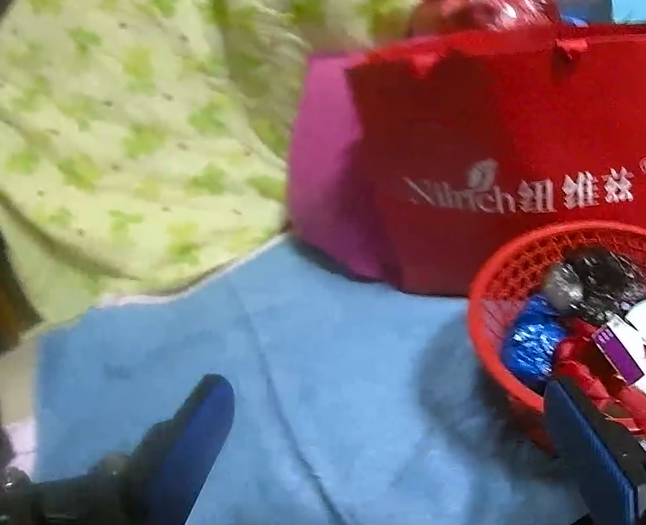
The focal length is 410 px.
From the camera, how far is the blue wrapper at (531, 342)? Give it in centimeters. -> 31.8 cm
The blue cloth at (320, 409) is how far from pixel (307, 162)? Give it in centimeters. -> 40.6 cm
What's the depth of the blue cloth at (320, 409) in this frame? Give it in centimeters. -> 45.7 cm
Would you say pixel (613, 359) is behind the red bag at (521, 169), depth-wise, from the camera's view? Return a boolean. -> False
Pixel (418, 273) nearer to the lens than pixel (381, 389)? Return a boolean. -> False
Say how far the blue wrapper at (531, 342) is from pixel (254, 479). Give it in centimeters. -> 32.5 cm
Which one is deeper in the image, pixel (307, 162) or pixel (390, 521)? -> Pixel (307, 162)
Depth to pixel (254, 479), please. Give it in centimeters. -> 40.9 cm
